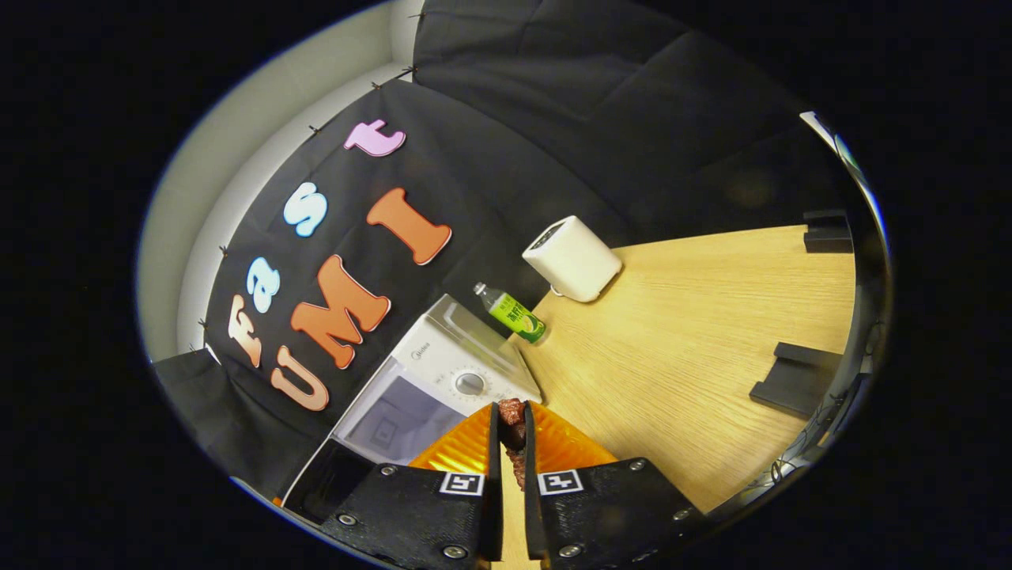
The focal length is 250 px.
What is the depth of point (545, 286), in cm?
83.5
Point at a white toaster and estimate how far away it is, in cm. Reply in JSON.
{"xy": [571, 259], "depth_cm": 45.3}
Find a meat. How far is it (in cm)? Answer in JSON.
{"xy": [512, 416], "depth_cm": 11.5}
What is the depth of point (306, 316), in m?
0.707
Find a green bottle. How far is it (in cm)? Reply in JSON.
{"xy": [514, 313], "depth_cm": 53.6}
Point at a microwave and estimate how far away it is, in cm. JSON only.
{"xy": [451, 380], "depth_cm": 32.1}
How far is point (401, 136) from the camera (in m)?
0.757
